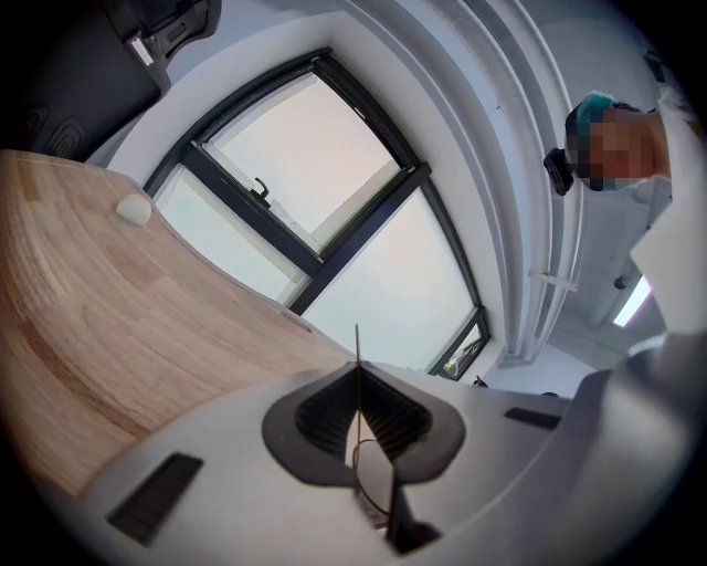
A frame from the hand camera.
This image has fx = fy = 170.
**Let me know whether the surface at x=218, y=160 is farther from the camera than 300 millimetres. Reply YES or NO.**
YES

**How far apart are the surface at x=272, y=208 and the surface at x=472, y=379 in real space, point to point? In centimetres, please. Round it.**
around 290 centimetres

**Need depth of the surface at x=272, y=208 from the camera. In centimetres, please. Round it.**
around 66 centimetres

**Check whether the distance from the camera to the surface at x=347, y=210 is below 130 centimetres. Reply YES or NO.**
YES

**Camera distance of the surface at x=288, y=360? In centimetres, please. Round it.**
around 29 centimetres

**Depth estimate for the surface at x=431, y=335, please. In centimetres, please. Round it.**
around 143 centimetres

